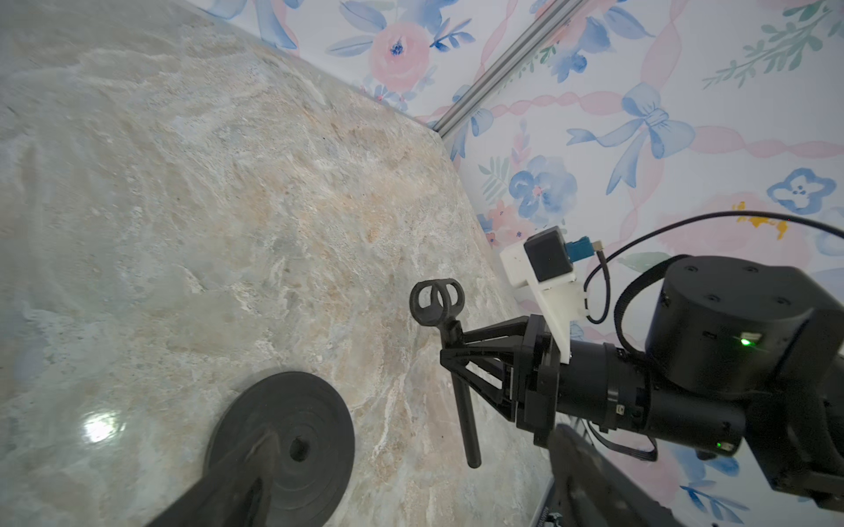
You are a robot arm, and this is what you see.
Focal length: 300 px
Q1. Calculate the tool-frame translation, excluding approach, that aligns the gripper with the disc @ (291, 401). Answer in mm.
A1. left 98mm, down 104mm

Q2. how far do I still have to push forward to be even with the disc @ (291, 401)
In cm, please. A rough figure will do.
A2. approx. 10cm

